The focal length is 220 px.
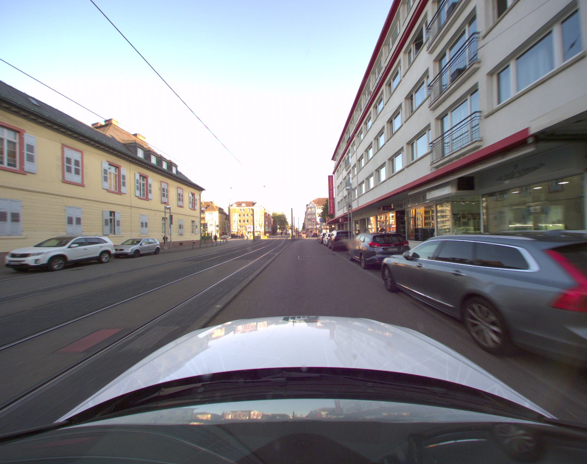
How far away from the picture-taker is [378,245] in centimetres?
821

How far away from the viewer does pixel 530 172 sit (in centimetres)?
608

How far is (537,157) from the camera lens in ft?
19.4

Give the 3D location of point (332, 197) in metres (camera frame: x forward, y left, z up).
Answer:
(43.25, -7.67, 6.70)

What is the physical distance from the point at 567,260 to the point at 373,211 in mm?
19082

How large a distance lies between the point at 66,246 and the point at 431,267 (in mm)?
16417

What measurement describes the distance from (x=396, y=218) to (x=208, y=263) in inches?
498

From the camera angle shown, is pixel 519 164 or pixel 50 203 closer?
pixel 519 164

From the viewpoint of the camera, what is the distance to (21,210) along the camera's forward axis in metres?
13.4

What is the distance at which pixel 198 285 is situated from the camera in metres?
6.43

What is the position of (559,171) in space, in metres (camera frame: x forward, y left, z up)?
(5.40, -6.64, 1.49)

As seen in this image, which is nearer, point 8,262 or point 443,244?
point 443,244

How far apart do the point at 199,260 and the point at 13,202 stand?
1102 centimetres

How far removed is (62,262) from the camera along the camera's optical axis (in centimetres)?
1159

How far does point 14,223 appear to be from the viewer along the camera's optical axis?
13.1m

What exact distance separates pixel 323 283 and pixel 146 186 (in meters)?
24.8

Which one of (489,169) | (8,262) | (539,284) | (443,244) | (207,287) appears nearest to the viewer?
(539,284)

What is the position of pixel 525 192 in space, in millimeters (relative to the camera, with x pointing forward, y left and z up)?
(7787, -8302, 1407)

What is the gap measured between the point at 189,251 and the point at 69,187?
10158mm

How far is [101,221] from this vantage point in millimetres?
18551

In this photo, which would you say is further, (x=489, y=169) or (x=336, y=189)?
(x=336, y=189)

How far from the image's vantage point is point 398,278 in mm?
5102

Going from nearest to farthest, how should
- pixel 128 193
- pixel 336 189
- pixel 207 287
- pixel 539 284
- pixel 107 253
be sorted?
pixel 539 284 → pixel 207 287 → pixel 107 253 → pixel 128 193 → pixel 336 189
